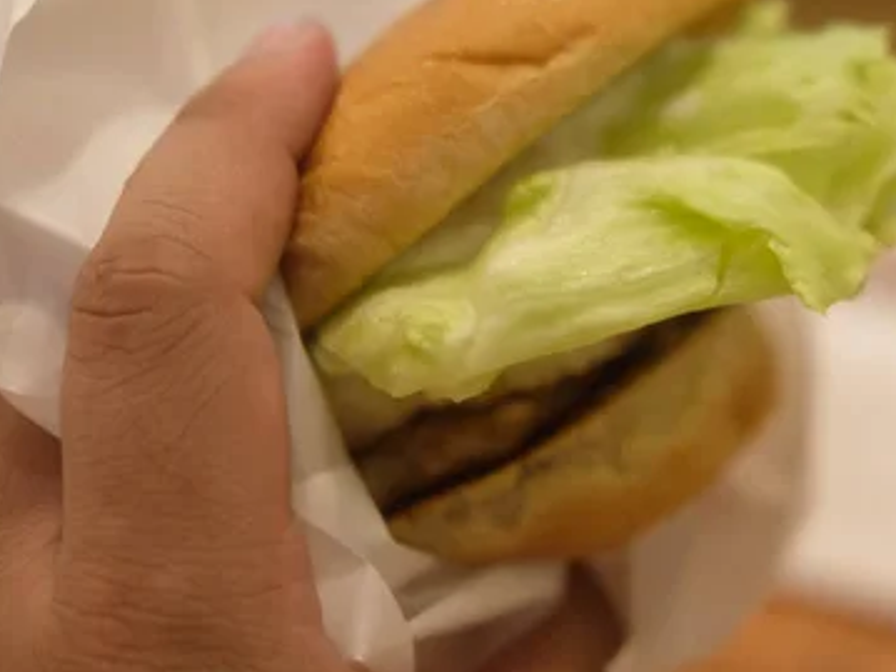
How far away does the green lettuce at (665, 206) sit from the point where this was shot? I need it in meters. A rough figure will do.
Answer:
around 0.37 m
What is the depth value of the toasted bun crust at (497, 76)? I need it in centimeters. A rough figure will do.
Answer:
around 37 cm
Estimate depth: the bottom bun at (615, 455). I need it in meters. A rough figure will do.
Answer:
around 0.39 m
